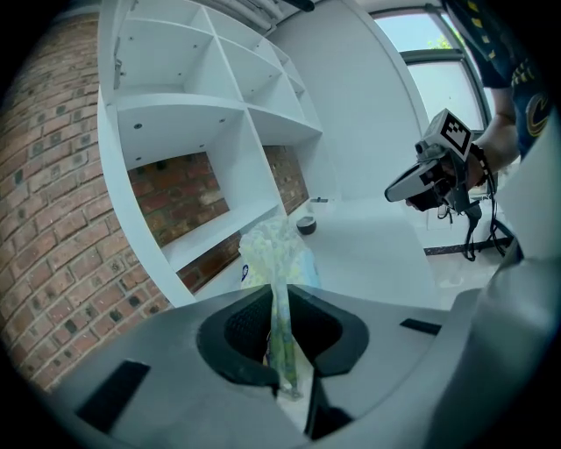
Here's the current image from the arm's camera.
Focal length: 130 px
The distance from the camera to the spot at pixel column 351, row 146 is 0.727 metres.
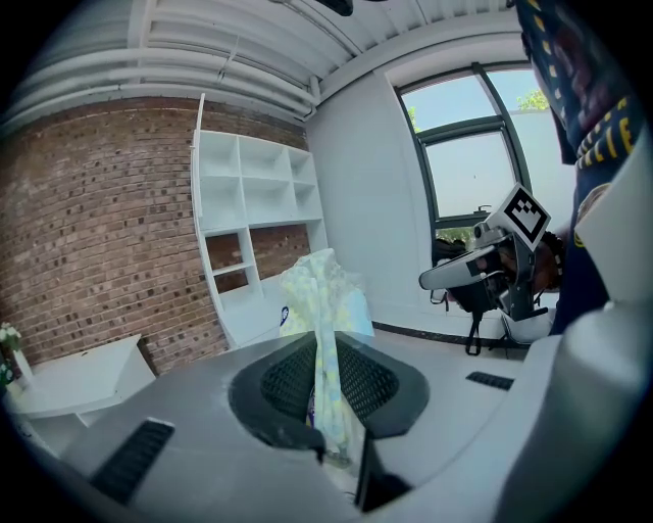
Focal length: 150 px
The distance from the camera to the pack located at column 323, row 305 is 0.104 metres.
